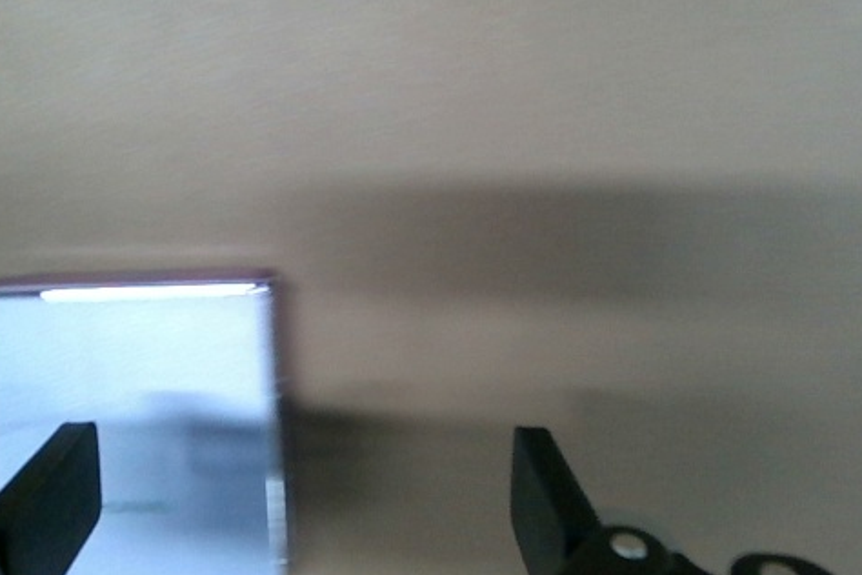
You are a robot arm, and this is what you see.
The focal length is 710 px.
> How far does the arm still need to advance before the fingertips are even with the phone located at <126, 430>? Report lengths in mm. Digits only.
12
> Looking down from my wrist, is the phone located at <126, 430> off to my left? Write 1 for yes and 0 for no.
1
